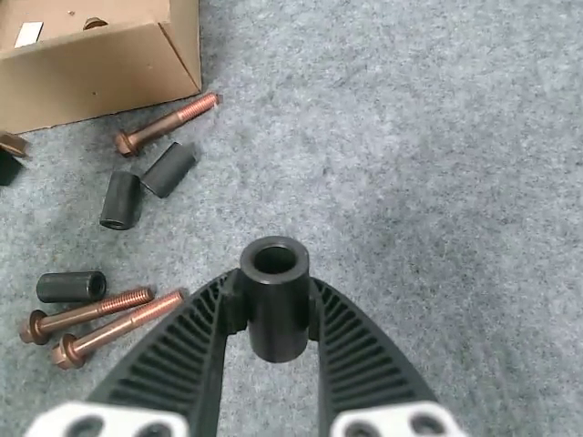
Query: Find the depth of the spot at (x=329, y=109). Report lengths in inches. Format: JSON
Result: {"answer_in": 10.8}
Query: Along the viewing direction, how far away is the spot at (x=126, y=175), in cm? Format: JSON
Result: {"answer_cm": 26.1}
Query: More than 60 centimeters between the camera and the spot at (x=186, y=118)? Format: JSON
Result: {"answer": false}
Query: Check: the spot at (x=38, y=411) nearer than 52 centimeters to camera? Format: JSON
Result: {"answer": true}
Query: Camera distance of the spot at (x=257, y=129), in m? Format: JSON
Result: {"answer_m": 0.277}
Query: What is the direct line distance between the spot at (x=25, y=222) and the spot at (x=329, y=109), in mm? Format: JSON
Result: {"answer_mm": 216}
